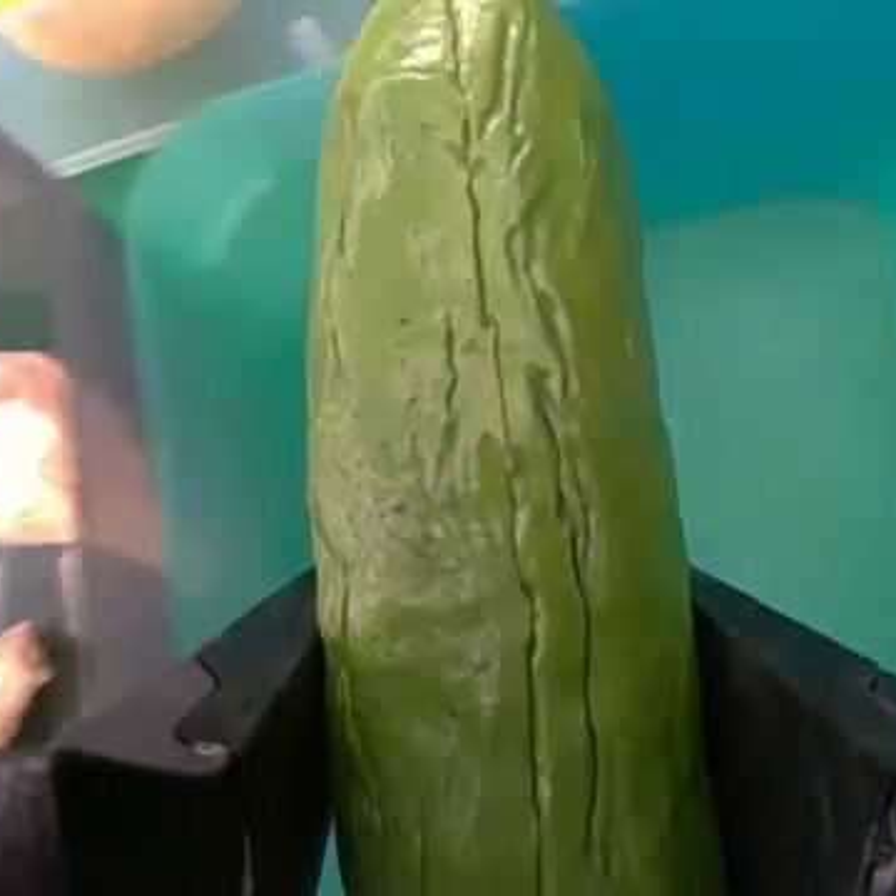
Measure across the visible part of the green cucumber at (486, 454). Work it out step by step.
Physical size ≈ 3.7 cm
Endpoints: (311, 474), (664, 435)
Apparent size = √((664 − 311)² + (474 − 435)²) = 355 px
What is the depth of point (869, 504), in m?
0.162
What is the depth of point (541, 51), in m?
0.083
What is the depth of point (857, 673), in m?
0.071
